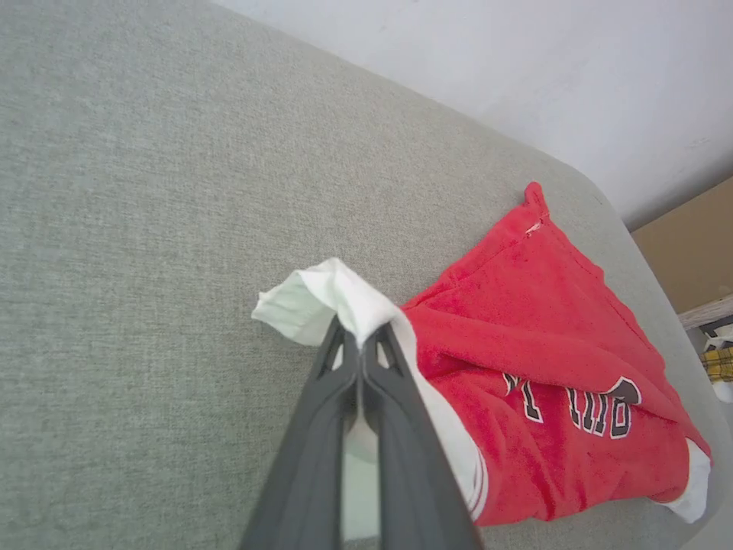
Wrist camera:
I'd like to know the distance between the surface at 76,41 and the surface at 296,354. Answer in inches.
8.4
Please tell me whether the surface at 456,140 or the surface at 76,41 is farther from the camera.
surface at 456,140
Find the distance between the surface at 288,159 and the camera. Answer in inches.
9.1
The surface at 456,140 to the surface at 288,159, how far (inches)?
7.7
